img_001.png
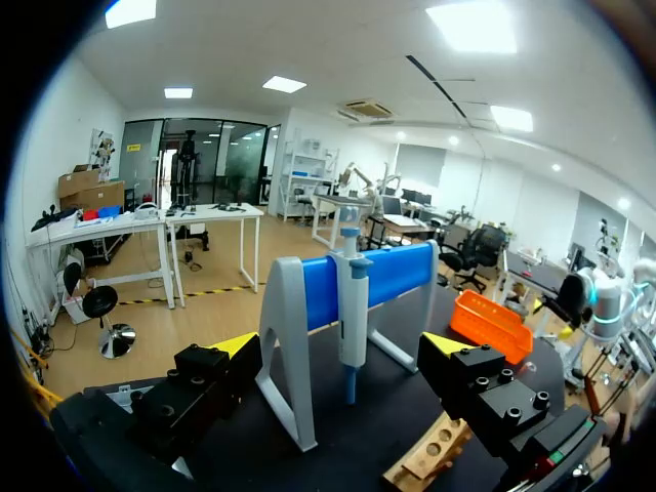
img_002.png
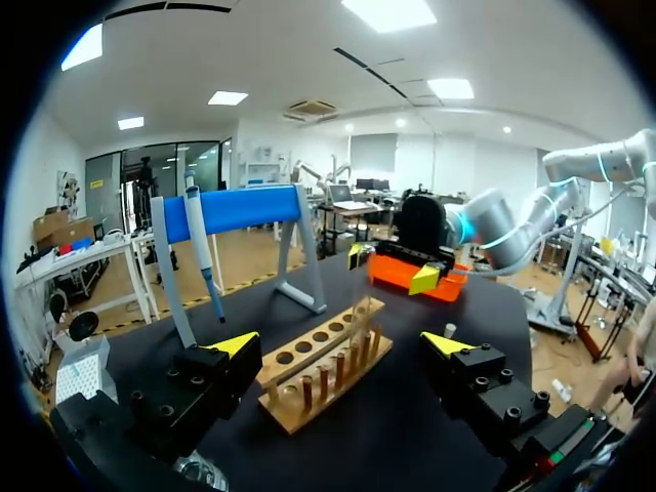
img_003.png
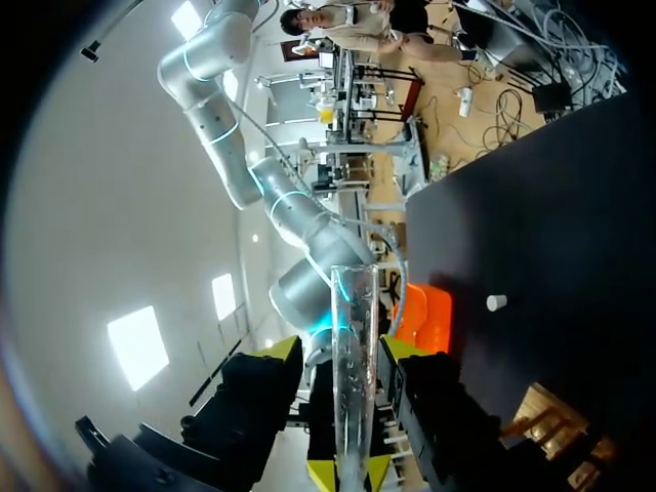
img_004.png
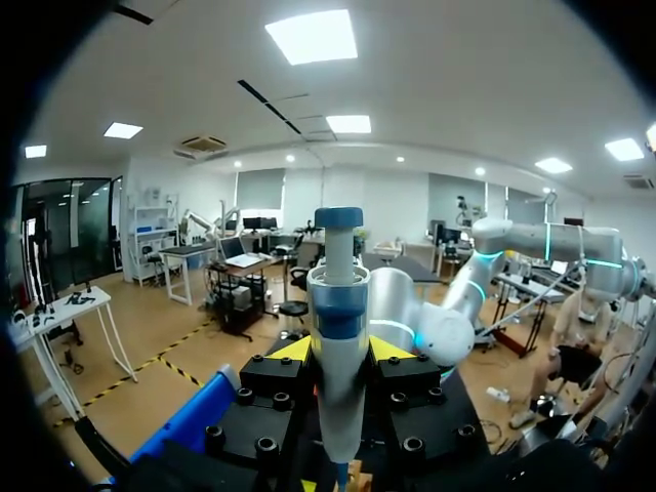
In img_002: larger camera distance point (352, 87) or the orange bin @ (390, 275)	point (352, 87)
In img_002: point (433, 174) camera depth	4.8 metres
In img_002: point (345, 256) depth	0.8 metres
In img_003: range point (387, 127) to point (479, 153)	2.2 metres
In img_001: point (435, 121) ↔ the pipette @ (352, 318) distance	4.4 metres
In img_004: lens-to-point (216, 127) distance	2.5 metres
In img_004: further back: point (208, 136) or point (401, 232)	point (401, 232)
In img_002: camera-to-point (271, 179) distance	4.7 metres
